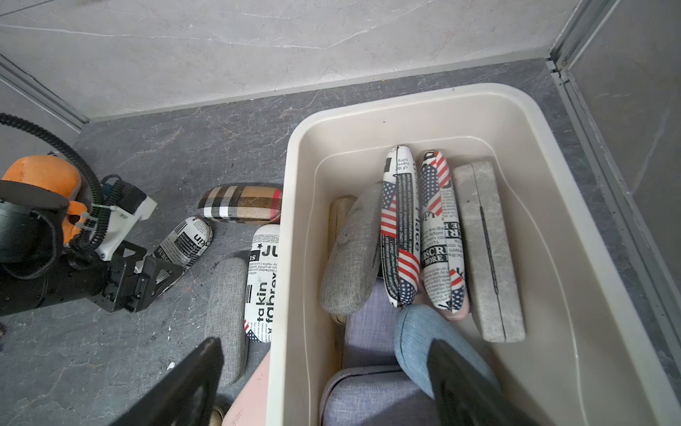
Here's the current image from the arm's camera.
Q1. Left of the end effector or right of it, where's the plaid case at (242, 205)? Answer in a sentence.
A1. The answer is left.

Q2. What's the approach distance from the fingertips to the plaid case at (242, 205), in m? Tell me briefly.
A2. The plaid case at (242, 205): 0.300 metres.

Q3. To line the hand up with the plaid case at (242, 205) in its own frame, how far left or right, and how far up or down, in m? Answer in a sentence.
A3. Move the gripper 0.147 metres left and 0.079 metres down.

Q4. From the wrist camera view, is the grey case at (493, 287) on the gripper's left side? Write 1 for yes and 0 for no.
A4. 0

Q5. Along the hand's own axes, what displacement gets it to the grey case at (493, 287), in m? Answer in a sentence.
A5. The fingertips will meet the grey case at (493, 287) after a gripper-frame move of 0.151 metres right, 0.067 metres down and 0.106 metres forward.

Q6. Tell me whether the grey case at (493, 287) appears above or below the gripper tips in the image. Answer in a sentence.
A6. The grey case at (493, 287) appears above the gripper tips in the image.

